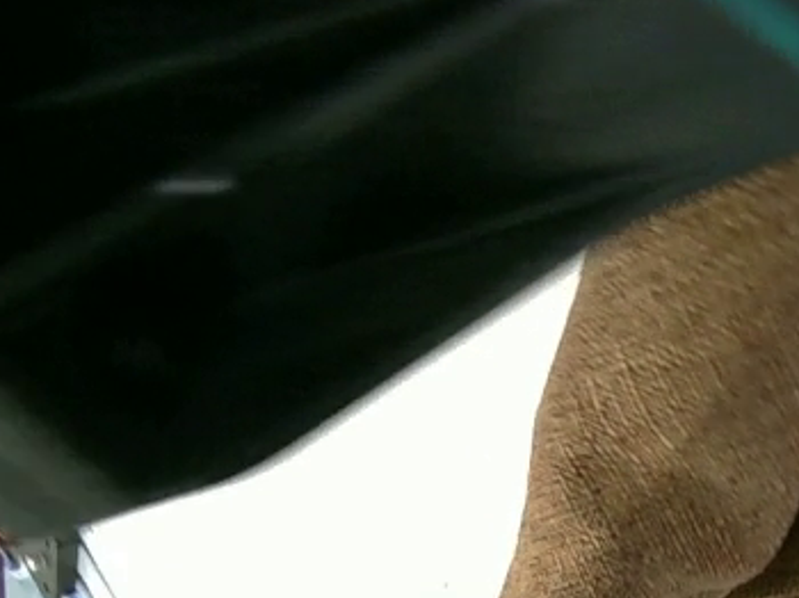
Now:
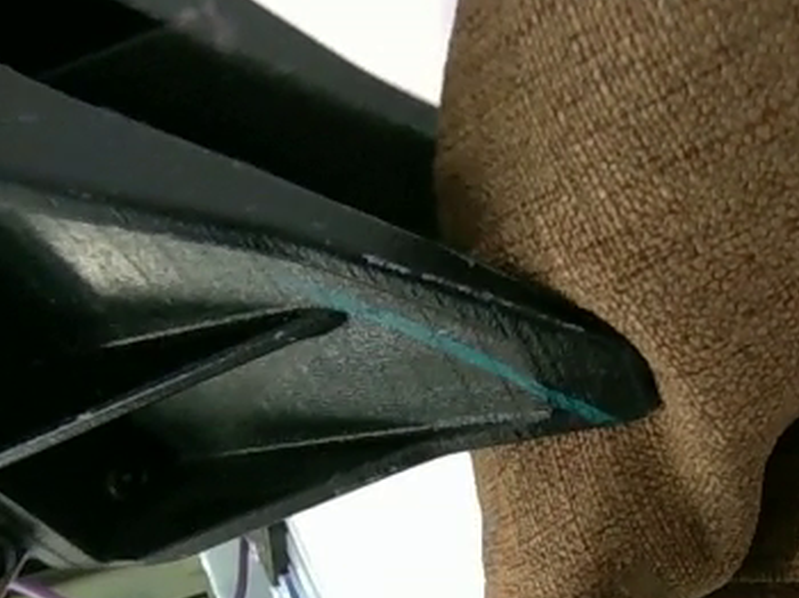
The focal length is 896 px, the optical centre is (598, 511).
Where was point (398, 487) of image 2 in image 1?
[298, 494]
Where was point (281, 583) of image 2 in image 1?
out of view
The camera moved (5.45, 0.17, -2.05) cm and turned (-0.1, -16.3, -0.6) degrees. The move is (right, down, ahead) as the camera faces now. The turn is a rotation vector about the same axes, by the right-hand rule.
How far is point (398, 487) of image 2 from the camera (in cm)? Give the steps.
In image 1: (298, 494)
Lens distortion: small
Without the rotation = (298, 494) rotated by (0.1, 16.3, 0.6) degrees = (564, 492)
Shift in x = 564 - 398 = 166 px
Pixels from centre = 564 - 598 = -34 px
Depth = (focal length * move right - pixels from centre * move ahead) / shift = (896 * 5.45 - (-34) * (-2.05)) / 166 = (4883.2 - 69.7) / 166 = 4813.5 / 166 = 29.0 cm
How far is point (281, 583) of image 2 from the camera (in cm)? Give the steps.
In image 1: out of view, so can't triangulate
Estimated depth ≈ 53.4 cm
